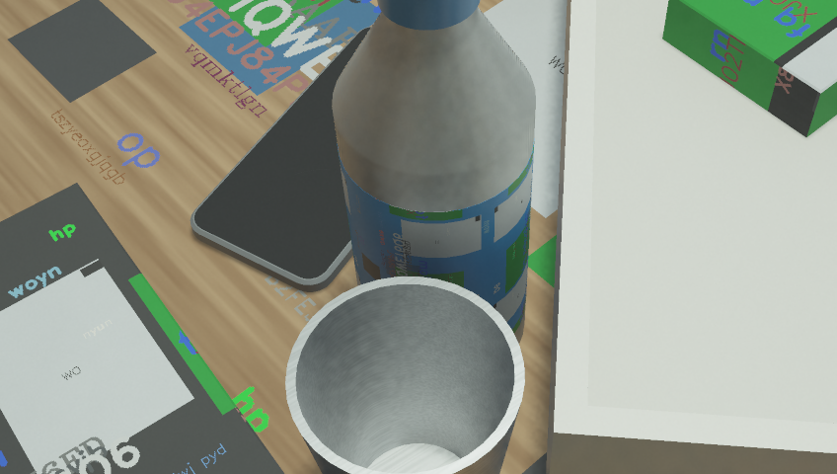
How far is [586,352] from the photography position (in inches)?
14.45

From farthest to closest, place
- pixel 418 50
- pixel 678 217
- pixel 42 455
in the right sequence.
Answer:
pixel 678 217
pixel 42 455
pixel 418 50

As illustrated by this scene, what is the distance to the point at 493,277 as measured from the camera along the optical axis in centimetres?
39.9

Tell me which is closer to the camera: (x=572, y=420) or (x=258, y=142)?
(x=572, y=420)

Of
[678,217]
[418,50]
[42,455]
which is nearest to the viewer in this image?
[418,50]

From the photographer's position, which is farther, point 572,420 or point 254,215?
point 254,215

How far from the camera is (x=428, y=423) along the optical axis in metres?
0.419

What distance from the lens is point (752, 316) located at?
45.8 cm

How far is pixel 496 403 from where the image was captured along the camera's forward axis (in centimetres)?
37.6

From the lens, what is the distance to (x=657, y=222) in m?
0.488

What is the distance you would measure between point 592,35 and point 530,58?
102 mm

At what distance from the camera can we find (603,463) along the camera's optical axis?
363 mm

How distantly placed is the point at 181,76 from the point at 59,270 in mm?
179

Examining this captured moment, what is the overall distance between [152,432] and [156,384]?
0.056ft

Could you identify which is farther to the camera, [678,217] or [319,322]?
[678,217]

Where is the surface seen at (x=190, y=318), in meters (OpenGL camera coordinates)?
(-0.092, -0.033, -0.472)

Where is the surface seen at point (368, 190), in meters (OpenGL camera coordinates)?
(-0.016, 0.015, -0.367)

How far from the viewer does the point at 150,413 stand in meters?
0.367

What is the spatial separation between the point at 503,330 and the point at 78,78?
0.978ft

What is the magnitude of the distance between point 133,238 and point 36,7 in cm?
16.8

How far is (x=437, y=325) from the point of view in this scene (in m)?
0.379

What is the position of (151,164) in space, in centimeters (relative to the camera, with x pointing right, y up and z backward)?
(-12.0, 3.3, -52.5)

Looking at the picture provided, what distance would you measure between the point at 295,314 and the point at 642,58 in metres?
0.207
